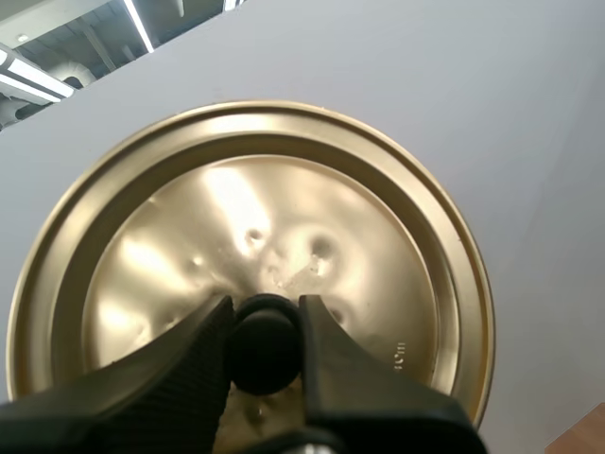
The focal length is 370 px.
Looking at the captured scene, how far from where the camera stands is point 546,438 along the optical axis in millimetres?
597

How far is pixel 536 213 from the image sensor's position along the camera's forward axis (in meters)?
0.510

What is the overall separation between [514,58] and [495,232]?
0.736 ft

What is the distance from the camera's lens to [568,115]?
49.7cm

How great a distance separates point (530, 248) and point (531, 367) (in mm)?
193

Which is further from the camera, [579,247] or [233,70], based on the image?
[579,247]

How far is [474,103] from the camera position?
0.457 metres

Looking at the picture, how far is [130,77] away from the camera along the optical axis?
360mm

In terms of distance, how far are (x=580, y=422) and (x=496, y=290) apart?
31.8 centimetres

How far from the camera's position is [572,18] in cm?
47.3

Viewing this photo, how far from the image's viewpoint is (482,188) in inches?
18.95

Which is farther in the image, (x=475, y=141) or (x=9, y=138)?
(x=475, y=141)

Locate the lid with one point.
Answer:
[285, 217]

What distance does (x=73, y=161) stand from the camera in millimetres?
358

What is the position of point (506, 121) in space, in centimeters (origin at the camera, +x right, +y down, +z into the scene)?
(25.6, -13.6, 47.3)

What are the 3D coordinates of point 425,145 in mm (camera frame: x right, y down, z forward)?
(143, -99, 450)

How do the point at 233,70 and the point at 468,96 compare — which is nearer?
the point at 233,70

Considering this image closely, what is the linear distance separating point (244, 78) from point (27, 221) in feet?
0.848
